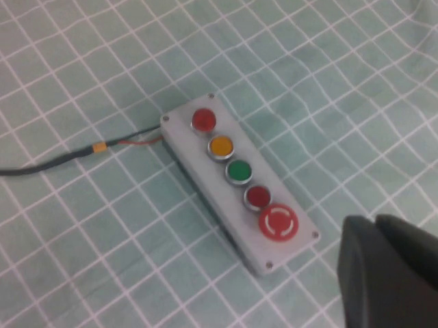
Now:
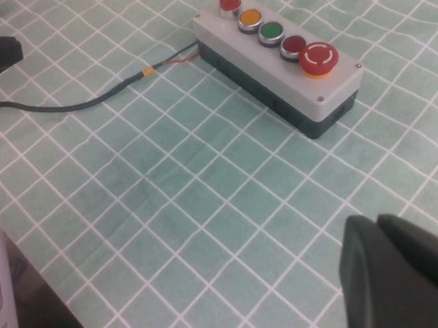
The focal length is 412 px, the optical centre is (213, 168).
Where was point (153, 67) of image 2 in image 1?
[106, 144]
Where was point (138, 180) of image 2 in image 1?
[63, 282]
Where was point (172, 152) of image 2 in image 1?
[106, 255]
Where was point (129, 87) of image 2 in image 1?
[74, 161]
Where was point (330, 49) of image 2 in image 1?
[292, 218]
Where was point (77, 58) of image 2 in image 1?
[22, 103]
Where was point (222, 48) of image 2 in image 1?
[185, 160]
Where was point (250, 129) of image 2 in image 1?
[194, 248]
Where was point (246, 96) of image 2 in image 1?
[199, 205]
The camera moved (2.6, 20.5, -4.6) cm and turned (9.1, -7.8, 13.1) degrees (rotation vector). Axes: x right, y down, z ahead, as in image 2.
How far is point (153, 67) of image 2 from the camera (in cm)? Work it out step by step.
Match in image 1: (106, 144)
Lens distortion: small
Corrected for the turn = (106, 144) rotated by (-9.1, 7.8, -13.1) degrees = (168, 227)
Parallax in y = 227 - 67 = 160 px
Pixels from centre = 227 - 168 = 59 px
Depth = (focal length · move down - pixels from centre · move ahead) / parallax = (412 · 20.5 - 59 · (-4.6)) / 160 = (8446 - (-271.4)) / 160 = 8717.4 / 160 = 54.5 cm
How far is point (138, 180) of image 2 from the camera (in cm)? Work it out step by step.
Match in image 1: (63, 282)
Lens distortion: small
Corrected for the turn = (63, 282) rotated by (-9.1, 7.8, -13.1) degrees = (154, 377)
Parallax in y = 377 - 180 = 197 px
Pixels from centre = 377 - 168 = 209 px
Depth = (focal length · move down - pixels from centre · move ahead) / parallax = (412 · 20.5 - 209 · (-4.6)) / 197 = (8446 - (-961.4)) / 197 = 9407.4 / 197 = 47.8 cm
